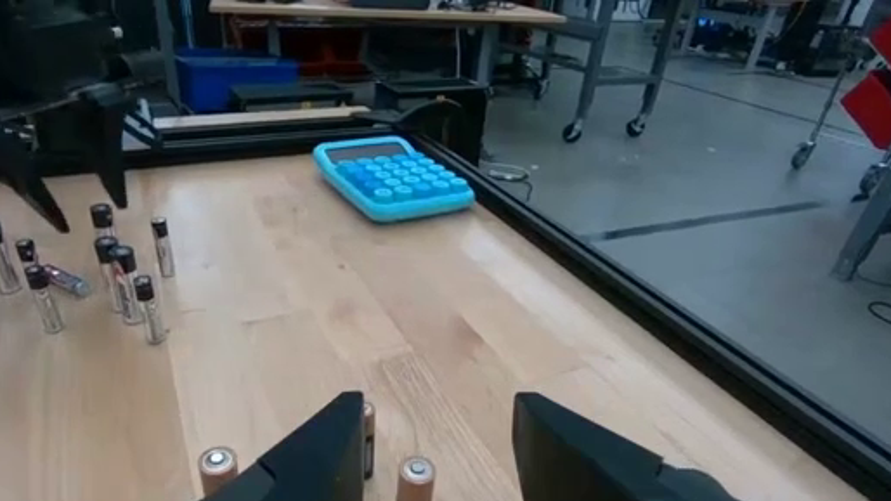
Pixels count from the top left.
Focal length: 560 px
After going 0.18 m forward, am I still short of the small battery seen at [219, 458]? Return a boolean. False
Compute the x-y correction (tool frame, no approach) needed to point the gripper at the silver-and-black cylindrical battery seen at [415, 474]. (Unit: m) Tell me briefly. Roughly 0.001 m to the left and 0.073 m down.
Say whether the arm needs to shift left or right to align with the small battery seen at [219, 458]. Tell me briefly. Looks like left.
What is the projected distance from the fingertips to the silver-and-black cylindrical battery seen at [415, 474] along the approach direction? (Unit: m) Tell me briefly. 0.079 m in the pointing direction.
